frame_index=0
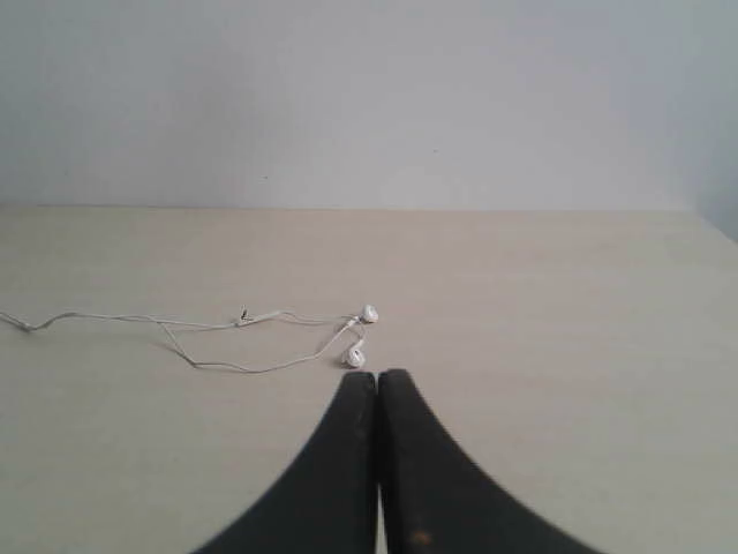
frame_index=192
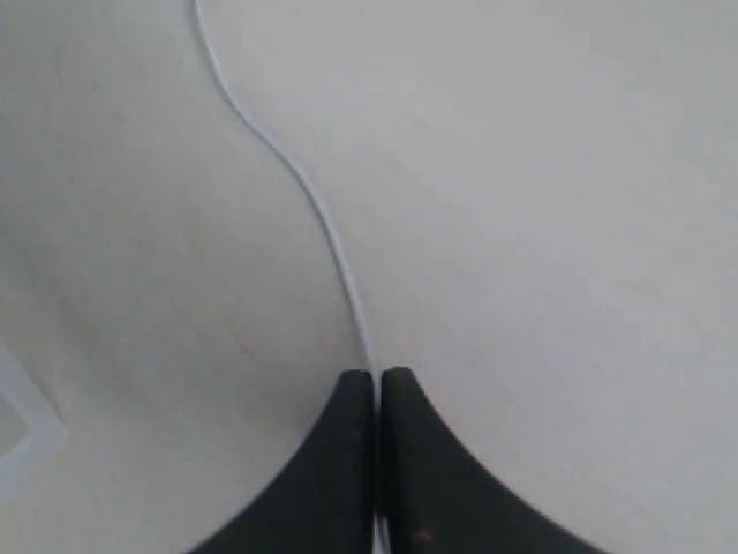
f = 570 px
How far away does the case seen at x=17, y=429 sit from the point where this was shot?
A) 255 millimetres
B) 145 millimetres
B) 145 millimetres

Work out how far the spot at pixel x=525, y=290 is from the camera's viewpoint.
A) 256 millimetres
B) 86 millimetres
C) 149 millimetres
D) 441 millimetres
C) 149 millimetres

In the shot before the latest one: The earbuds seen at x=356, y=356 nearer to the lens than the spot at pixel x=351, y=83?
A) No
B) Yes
B) Yes

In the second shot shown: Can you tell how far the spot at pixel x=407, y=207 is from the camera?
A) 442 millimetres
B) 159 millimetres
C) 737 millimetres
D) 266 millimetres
B) 159 millimetres

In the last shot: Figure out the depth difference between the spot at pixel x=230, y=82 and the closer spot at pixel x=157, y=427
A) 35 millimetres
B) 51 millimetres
A) 35 millimetres

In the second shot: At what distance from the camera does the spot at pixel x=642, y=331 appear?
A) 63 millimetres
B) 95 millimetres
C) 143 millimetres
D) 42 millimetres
C) 143 millimetres

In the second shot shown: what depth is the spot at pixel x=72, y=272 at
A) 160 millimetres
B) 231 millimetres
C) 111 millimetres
A) 160 millimetres

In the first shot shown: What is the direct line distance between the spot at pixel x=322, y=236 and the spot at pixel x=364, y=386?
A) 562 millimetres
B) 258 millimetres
A) 562 millimetres

